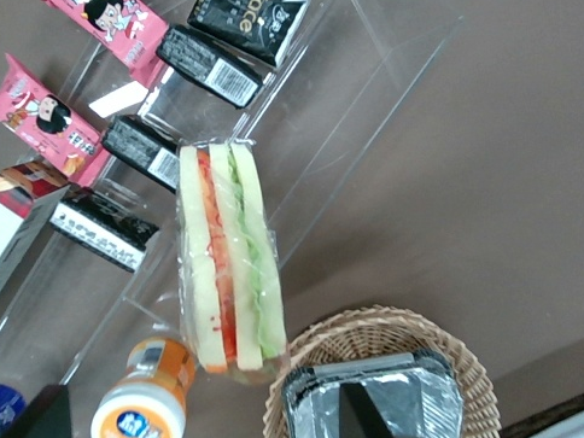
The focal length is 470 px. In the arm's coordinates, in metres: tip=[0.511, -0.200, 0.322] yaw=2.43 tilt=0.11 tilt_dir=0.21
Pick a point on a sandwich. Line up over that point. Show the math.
Sandwich: pixel (231, 287)
Where the gripper would land: (233, 287)
Offset right in the image ~ -0.001 m
Offset up in the image ~ -0.001 m
Image right, in the arm's axes = (cos(yaw), sin(yaw)) = (cos(2.43), sin(2.43)) = (-0.757, 0.653)
Image up, in the arm's axes = (-sin(yaw), cos(yaw)) = (-0.653, -0.757)
Move = offset right * image right + offset up * image up = -0.001 * (-0.757, 0.653) + (-0.001) * (-0.653, -0.757) = (0.001, 0.000) m
Target = tip + move = (0.511, -0.200) + (0.001, 0.000) = (0.512, -0.200) m
Distance to move = sqrt(0.001**2 + 0.000**2) = 0.001 m
Already lined up (within 0.02 m)? 0.001 < 0.02, so yes
